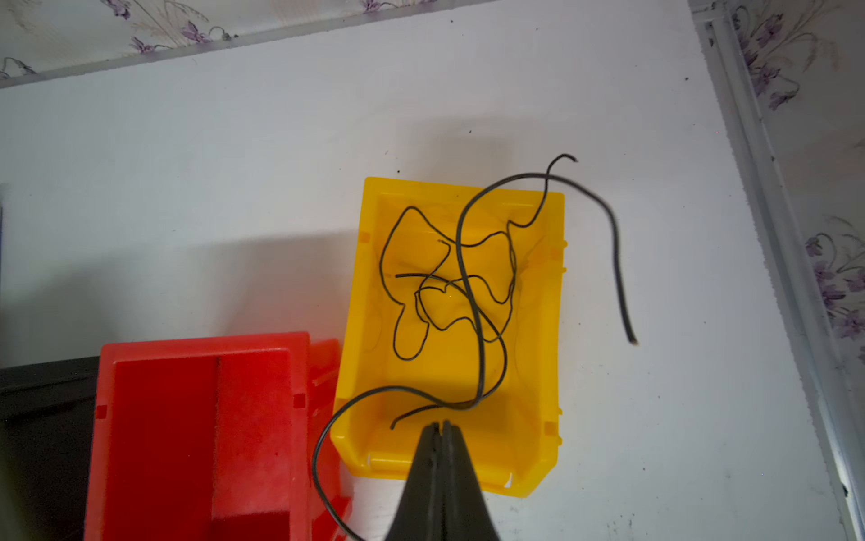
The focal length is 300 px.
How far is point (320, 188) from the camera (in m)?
0.27
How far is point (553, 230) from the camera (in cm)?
17.9
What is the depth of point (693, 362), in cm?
24.0
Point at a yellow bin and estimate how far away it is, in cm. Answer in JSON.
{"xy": [539, 375], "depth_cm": 16.9}
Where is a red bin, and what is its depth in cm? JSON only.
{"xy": [196, 421], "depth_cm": 21.8}
